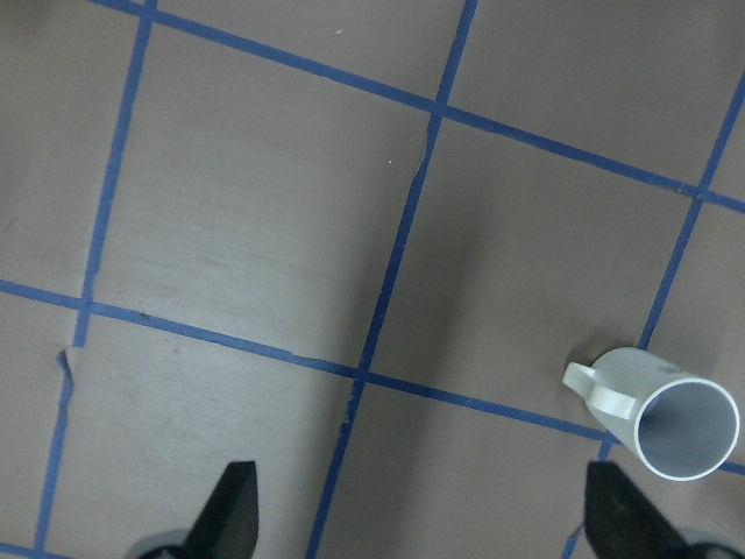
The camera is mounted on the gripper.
Straight-line range from the fingertips to the cup: 0.402 m.
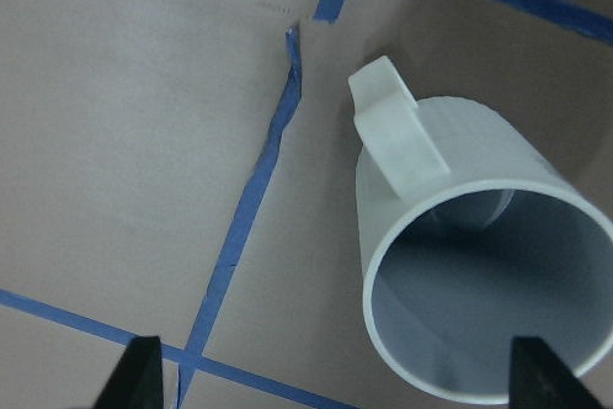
Straight-line range from the fingertips to the cup: 0.129 m.
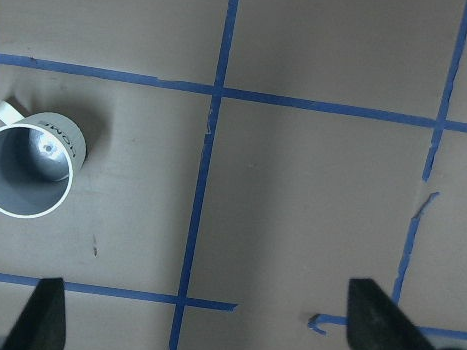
Straight-line range from the fingertips to the cup: 0.367 m.
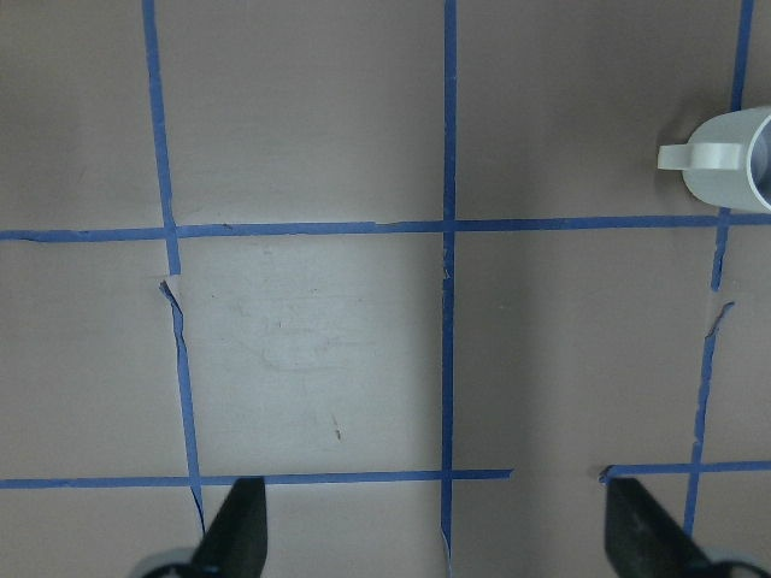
Straight-line range from the fingertips to the cup: 0.356 m.
